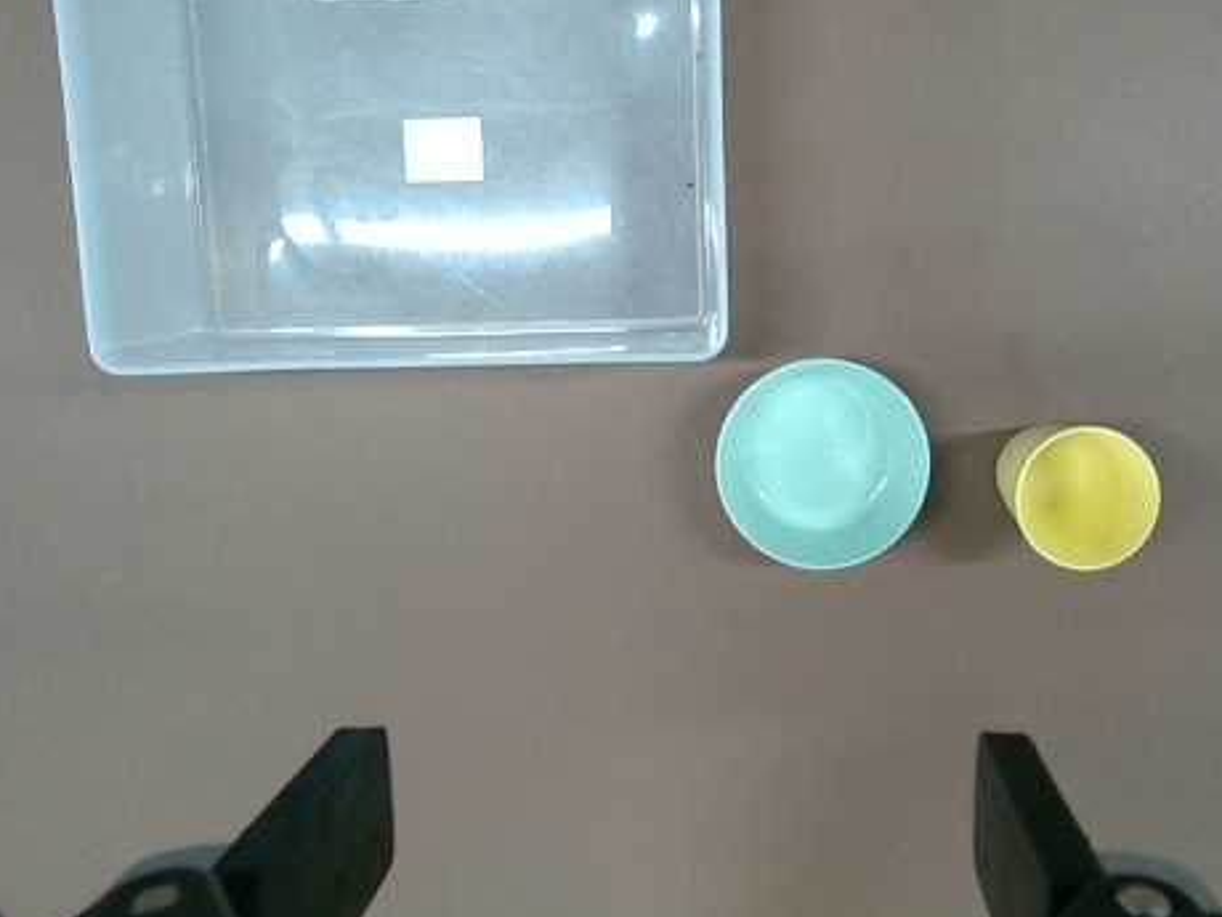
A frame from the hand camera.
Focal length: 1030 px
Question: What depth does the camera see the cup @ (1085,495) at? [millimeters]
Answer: 598 mm

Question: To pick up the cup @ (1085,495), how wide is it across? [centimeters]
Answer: 8.1 cm

